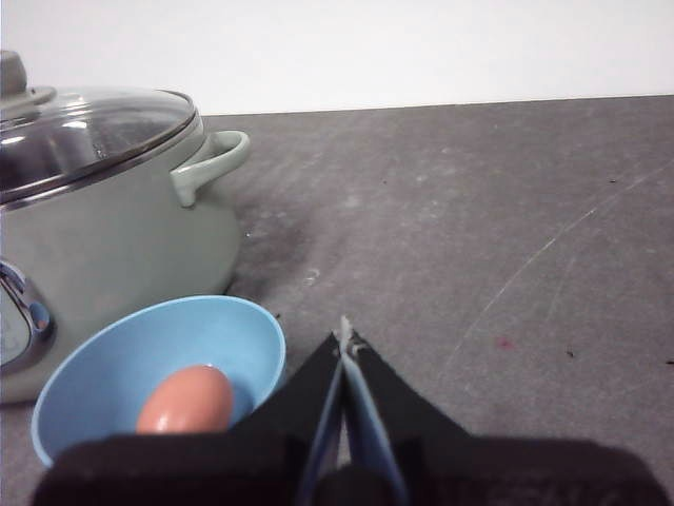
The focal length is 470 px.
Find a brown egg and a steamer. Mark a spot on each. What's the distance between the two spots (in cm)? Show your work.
Brown egg: at (185, 400), depth ≈ 24.3 cm
Steamer: at (100, 233), depth ≈ 26.1 cm
Gap in the image plane ≈ 10.0 cm
Depth gap = 26.1 - 24.3 = 1.8 cm
Distance = sqrt(gap in the image plane^2 + depth gap^2) = sqrt(10.0^2 + 1.8^2) = 10.2 cm
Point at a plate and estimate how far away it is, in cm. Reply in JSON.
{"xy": [116, 364], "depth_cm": 27.0}
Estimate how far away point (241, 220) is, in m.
0.492
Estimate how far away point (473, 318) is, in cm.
32.0
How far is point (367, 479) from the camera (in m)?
0.079
